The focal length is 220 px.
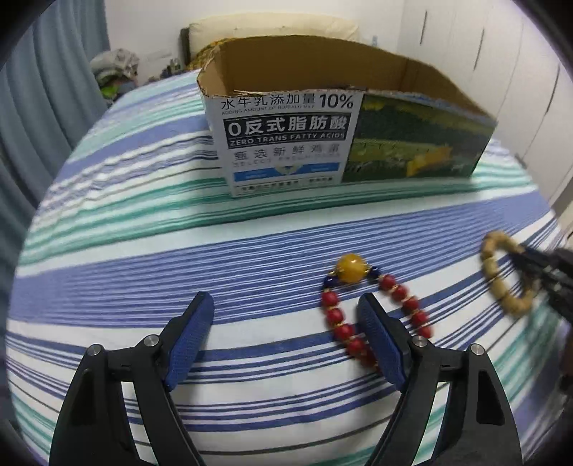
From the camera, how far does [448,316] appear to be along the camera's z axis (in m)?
0.110

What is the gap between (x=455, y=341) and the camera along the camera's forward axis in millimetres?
100

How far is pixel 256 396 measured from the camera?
0.294 ft

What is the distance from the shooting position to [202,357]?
0.327ft

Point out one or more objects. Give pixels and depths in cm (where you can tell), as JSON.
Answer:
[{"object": "box", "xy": [287, 143], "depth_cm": 13.1}, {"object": "red bracelet", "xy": [335, 316]}]

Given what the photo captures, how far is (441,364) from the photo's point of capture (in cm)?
5.5

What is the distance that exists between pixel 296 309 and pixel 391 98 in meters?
0.141

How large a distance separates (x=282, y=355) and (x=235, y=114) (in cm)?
13.1

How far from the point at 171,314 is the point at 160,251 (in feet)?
0.150

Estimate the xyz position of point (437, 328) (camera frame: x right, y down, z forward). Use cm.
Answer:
(9.7, 5.8, 10.6)

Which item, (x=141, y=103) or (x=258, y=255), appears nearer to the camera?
(x=258, y=255)

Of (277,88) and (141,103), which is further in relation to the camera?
(141,103)

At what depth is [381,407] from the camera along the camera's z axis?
0.273 feet

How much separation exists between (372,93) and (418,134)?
58 mm

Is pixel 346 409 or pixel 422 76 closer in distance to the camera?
pixel 346 409

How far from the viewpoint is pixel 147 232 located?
143 millimetres

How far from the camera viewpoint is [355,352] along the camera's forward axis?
0.099 m

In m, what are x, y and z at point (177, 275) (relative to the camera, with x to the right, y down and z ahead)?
(-0.067, 0.024, 0.126)
